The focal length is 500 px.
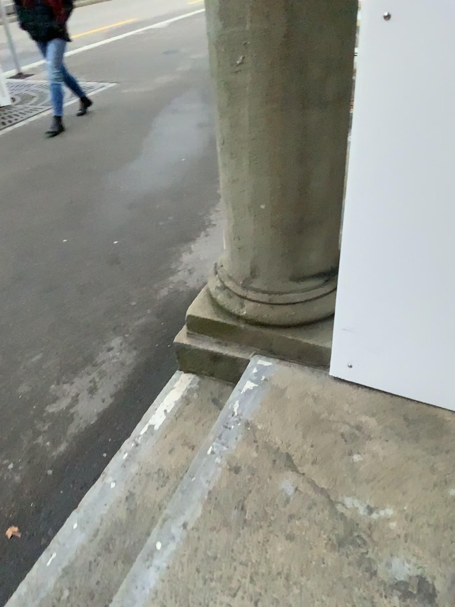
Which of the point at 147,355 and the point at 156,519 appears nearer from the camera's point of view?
the point at 156,519

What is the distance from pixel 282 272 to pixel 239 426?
524mm

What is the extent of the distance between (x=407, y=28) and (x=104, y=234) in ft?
8.02

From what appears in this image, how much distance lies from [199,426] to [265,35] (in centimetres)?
125

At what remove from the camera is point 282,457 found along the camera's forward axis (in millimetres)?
1461

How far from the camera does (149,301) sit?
2.55 metres

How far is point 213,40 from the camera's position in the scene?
4.35 feet

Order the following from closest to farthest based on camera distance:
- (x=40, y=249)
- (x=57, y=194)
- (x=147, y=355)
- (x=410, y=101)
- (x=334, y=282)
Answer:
(x=410, y=101) → (x=334, y=282) → (x=147, y=355) → (x=40, y=249) → (x=57, y=194)

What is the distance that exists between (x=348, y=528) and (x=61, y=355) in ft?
4.83

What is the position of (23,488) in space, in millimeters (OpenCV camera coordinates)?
(-681, 643, 1683)

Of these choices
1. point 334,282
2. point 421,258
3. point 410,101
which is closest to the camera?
point 410,101

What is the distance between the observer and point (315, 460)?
4.74ft

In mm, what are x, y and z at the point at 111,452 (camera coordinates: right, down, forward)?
(-403, 545, 1752)

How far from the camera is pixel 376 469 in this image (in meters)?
1.40

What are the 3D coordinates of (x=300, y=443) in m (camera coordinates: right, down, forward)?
(0.22, 0.44, 1.50)

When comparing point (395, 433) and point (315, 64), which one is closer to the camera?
point (315, 64)

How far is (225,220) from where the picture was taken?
5.51 ft

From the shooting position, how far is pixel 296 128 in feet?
4.57

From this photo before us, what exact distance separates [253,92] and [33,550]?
4.79ft

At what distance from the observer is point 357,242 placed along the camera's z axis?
1.36 metres

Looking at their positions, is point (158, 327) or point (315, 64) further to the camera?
point (158, 327)

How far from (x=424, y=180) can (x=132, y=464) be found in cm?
124

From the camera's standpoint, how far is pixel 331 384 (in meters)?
1.68
